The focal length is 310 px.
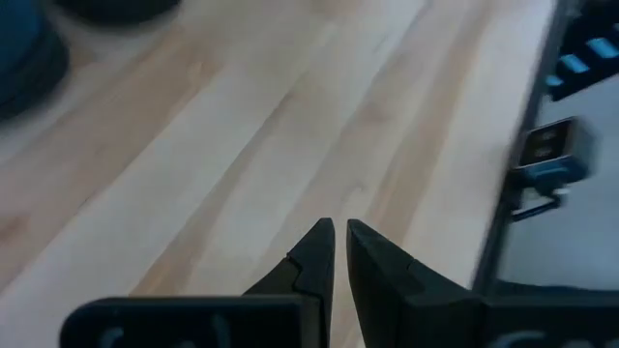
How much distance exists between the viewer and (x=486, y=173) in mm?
258

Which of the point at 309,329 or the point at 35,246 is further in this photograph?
the point at 35,246

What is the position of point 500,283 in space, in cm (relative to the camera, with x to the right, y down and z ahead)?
(14.0, 7.9, 23.1)

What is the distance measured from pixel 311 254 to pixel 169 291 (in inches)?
4.71

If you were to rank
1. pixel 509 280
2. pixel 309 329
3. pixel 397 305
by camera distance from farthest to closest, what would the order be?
1. pixel 509 280
2. pixel 397 305
3. pixel 309 329

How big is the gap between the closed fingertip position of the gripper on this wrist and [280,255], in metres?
0.085

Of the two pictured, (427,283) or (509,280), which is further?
(509,280)

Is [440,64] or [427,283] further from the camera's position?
[440,64]

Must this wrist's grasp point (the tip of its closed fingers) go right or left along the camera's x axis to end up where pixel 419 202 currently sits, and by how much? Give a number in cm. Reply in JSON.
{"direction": "right", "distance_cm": 6.8}

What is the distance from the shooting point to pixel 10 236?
0.145 m

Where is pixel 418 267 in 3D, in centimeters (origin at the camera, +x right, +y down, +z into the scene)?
(2.4, 2.0, 7.0)

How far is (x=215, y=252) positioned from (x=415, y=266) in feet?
0.428

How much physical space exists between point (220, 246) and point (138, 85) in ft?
0.349

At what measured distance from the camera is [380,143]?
230 millimetres

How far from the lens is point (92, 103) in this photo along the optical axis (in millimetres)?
172

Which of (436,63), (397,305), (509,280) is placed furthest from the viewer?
(436,63)

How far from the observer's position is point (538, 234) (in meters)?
0.257

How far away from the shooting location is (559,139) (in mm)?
235

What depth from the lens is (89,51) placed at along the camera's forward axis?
17.9cm

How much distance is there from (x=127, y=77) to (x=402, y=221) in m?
0.197

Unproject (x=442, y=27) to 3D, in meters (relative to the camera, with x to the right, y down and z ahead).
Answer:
(0.121, -0.139, 0.289)

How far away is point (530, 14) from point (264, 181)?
14.27 inches

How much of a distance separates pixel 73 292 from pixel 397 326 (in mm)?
160

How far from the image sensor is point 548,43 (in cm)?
34.3

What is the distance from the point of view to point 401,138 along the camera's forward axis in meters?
0.238

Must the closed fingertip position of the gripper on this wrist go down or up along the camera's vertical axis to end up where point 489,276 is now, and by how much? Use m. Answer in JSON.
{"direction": "down", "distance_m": 0.055}

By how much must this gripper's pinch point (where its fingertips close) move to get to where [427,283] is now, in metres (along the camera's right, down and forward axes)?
(0.013, 0.002, -0.047)
